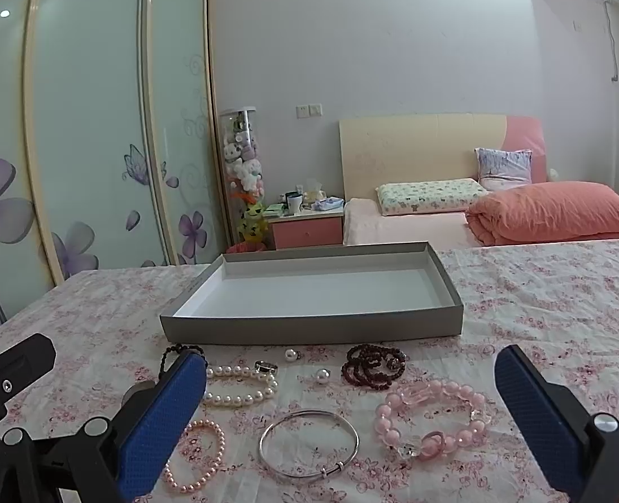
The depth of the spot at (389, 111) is 219.3 centimeters.
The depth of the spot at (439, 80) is 207.4 centimeters.
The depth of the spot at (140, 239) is 150.6 centimeters.
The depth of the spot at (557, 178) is 203.8 centimeters.
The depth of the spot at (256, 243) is 231.1 centimeters.
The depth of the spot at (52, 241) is 90.4 centimeters.
